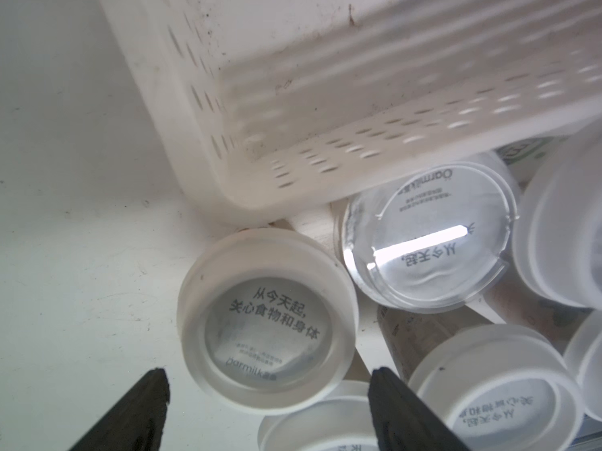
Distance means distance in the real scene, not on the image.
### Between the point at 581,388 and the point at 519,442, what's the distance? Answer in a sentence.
Measured point to point, the point at 581,388 and the point at 519,442 are 36 mm apart.

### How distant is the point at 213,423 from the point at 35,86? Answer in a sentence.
The direct distance between the point at 35,86 and the point at 213,423 works out to 238 mm.

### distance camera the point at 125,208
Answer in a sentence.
The photo places the point at 125,208 at a depth of 149 mm.

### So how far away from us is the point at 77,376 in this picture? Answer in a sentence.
The distance between the lens and the point at 77,376 is 177 mm.

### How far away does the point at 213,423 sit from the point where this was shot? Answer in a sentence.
The range from the camera to the point at 213,423 is 205 mm.

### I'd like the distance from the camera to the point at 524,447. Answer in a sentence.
From the viewpoint of this photo, the point at 524,447 is 138 mm away.

